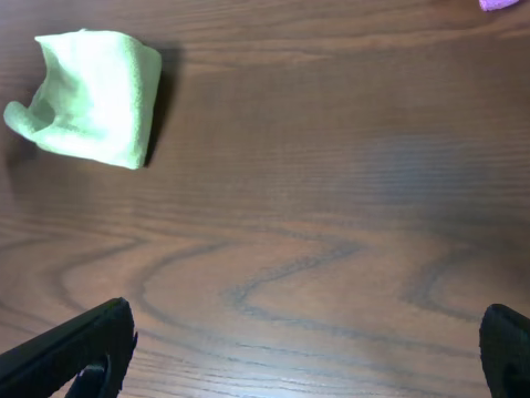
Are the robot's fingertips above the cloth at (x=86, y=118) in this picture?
No.
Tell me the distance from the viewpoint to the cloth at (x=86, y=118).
From where the picture was taken, the cloth at (x=86, y=118) is about 35.8 cm away.
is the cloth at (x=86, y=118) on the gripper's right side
no
